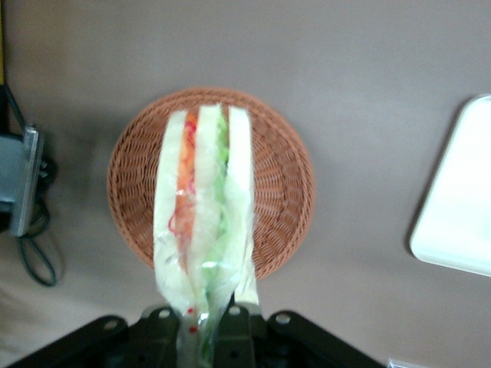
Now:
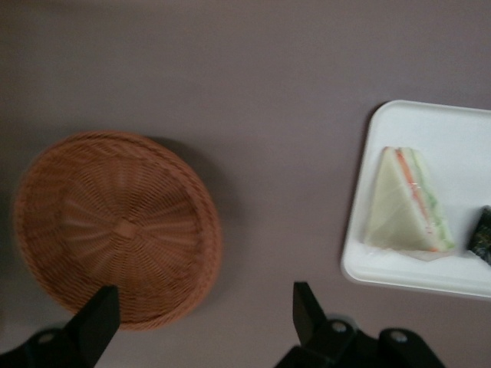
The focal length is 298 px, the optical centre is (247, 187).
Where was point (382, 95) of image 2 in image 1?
[475, 88]
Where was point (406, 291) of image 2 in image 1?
[463, 274]
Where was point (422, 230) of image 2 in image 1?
out of view
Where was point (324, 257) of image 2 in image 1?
[393, 236]
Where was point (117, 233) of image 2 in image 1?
hidden
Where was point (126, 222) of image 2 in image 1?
hidden
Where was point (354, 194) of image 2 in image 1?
[431, 179]
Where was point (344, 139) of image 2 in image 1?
[431, 126]
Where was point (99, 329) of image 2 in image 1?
on the gripper
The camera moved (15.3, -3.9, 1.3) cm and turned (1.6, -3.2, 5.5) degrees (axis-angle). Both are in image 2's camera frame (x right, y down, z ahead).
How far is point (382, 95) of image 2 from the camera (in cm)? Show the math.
Same point in image 1: (475, 88)
Lens distortion: small
Corrected for the turn = (475, 88) rotated by (-1.6, 3.2, -5.5) degrees = (489, 70)
Parallax in x = 489 - 382 = 107 px
Pixels from centre = 489 - 247 = 242 px
Depth = (focal length * move right - pixels from centre * move ahead) / parallax = (298 * 15.3 - 242 * 1.3) / 107 = (4559.4 - 314.6) / 107 = 4244.8 / 107 = 39.7 cm
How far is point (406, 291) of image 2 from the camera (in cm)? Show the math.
Same point in image 1: (463, 274)
Lens distortion: small
Corrected for the turn = (463, 274) rotated by (-1.6, 3.2, -5.5) degrees = (500, 264)
Parallax in x = 500 - 406 = 94 px
Pixels from centre = 500 - 247 = 253 px
Depth = (focal length * move right - pixels from centre * move ahead) / parallax = (298 * 15.3 - 253 * 1.3) / 94 = (4559.4 - 328.9) / 94 = 4230.5 / 94 = 45.0 cm
